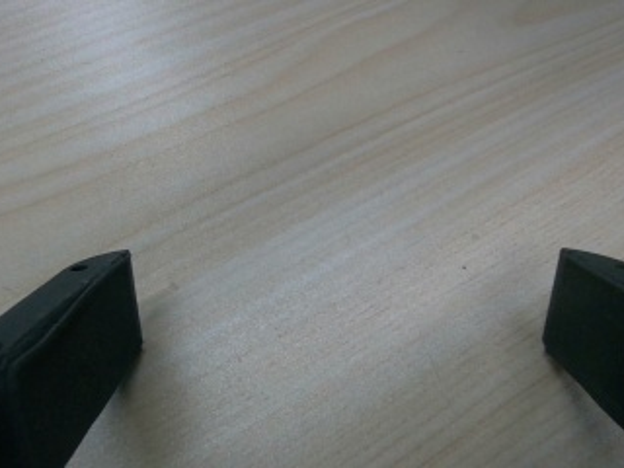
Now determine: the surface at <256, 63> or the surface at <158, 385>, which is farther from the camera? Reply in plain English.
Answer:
Of the surface at <256, 63> and the surface at <158, 385>, the more distant from the viewpoint is the surface at <256, 63>.
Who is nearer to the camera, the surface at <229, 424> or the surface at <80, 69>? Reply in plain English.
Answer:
Between the surface at <229, 424> and the surface at <80, 69>, the one that comes first in depth is the surface at <229, 424>.
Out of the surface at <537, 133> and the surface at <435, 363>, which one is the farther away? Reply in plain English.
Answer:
For the surface at <537, 133> versus the surface at <435, 363>, the deeper object is the surface at <537, 133>.
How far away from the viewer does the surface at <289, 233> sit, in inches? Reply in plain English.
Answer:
From where the picture was taken, the surface at <289, 233> is about 4.4 inches away.
